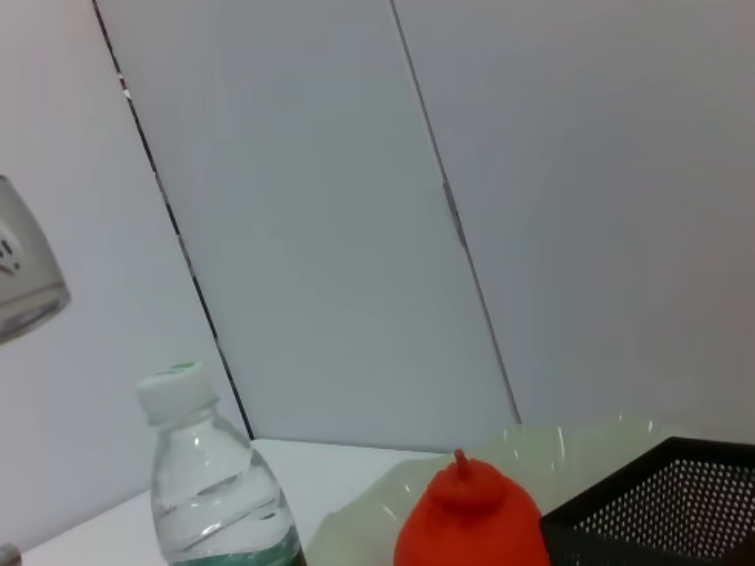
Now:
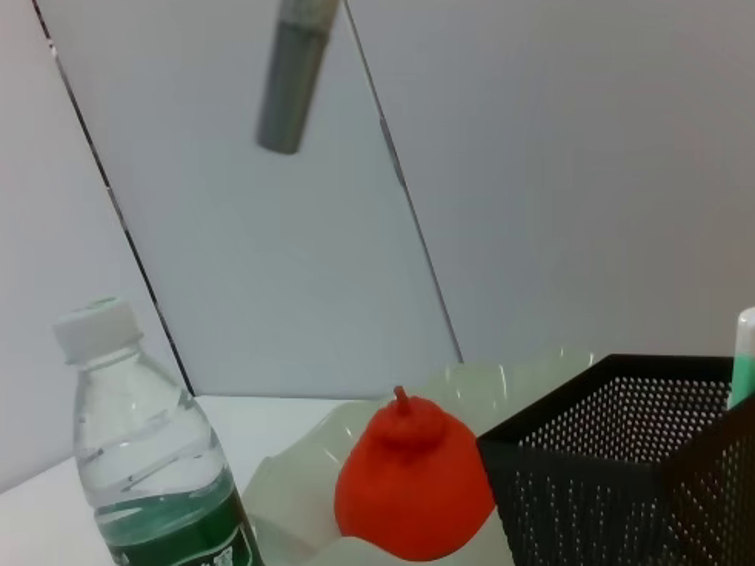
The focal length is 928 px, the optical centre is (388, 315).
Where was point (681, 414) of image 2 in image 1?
[741, 499]
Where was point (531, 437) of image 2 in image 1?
[592, 518]
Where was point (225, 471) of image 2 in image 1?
[292, 530]
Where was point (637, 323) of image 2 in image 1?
[696, 390]
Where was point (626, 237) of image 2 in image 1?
[686, 306]
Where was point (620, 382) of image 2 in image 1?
[680, 464]
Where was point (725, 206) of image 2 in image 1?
out of view
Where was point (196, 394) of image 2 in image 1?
[255, 437]
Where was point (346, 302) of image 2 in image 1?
[405, 355]
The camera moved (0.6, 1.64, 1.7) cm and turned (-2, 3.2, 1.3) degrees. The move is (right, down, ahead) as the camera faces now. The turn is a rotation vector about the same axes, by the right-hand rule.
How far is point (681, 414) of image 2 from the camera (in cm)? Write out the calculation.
Same point in image 1: (741, 499)
Lens distortion: small
With the camera's turn undone = (741, 499) rotated by (2, -3.2, -1.3) degrees = (685, 455)
Disparity in y = 455 − 414 = 41 px
Pixels from centre = 455 − 315 = 140 px
Depth = (focal length × move down − pixels from centre × move ahead) / disparity = (928 × 1.64 − 140 × 1.7) / 41 = (1521.92 − 238) / 41 = 1283.92 / 41 = 31.3 cm
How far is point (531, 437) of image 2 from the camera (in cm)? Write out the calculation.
Same point in image 1: (592, 518)
Lens distortion: small
With the camera's turn undone = (592, 518) rotated by (2, -3.2, -1.3) degrees = (541, 478)
Disparity in y = 478 − 437 = 41 px
Pixels from centre = 478 − 315 = 163 px
Depth = (focal length × move down − pixels from centre × move ahead) / disparity = (928 × 1.64 − 163 × 1.7) / 41 = (1521.92 − 277.1) / 41 = 1244.82 / 41 = 30.4 cm
